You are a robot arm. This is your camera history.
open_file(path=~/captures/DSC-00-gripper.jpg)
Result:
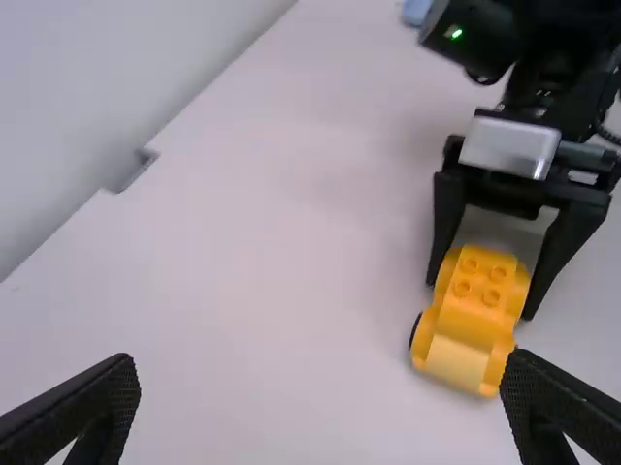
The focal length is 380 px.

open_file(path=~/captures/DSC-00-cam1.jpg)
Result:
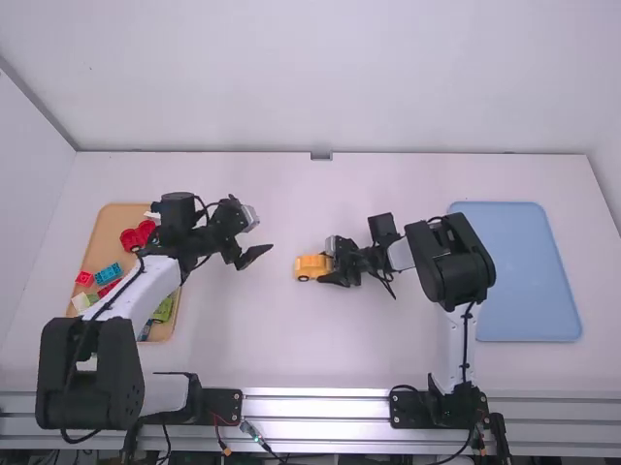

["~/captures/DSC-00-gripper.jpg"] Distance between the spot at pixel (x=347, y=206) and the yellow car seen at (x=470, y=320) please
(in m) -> 0.157m
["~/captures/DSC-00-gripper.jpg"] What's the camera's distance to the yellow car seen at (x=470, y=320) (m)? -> 0.218m
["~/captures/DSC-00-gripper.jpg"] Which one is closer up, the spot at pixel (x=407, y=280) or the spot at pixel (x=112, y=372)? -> the spot at pixel (x=112, y=372)
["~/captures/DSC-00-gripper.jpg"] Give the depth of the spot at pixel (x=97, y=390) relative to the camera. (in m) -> 0.078m
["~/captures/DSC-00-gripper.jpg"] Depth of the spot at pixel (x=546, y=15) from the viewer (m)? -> 0.229m
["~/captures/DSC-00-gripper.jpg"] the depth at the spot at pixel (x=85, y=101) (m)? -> 0.385m
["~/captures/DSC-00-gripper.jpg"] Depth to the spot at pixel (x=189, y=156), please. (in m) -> 0.412m
